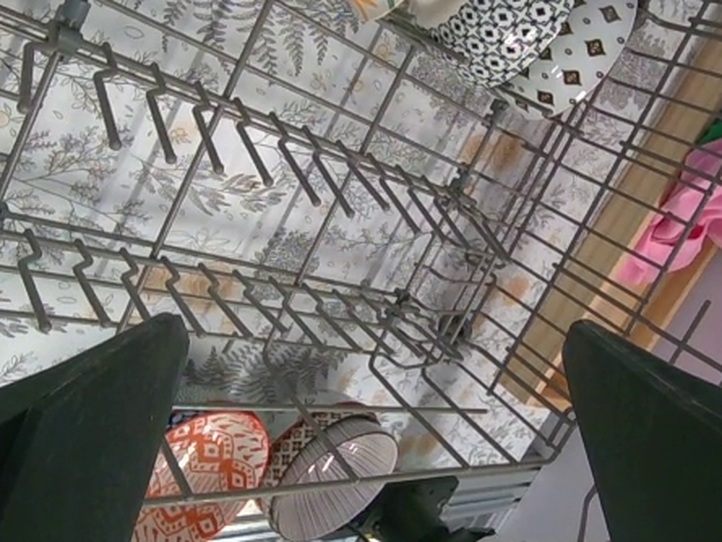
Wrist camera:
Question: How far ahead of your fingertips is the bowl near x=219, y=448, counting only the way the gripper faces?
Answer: 0.083 metres

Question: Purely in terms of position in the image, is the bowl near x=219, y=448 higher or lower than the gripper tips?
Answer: lower

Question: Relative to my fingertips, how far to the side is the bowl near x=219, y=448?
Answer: left by 0.120 metres

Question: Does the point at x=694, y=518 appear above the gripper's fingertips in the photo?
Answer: no

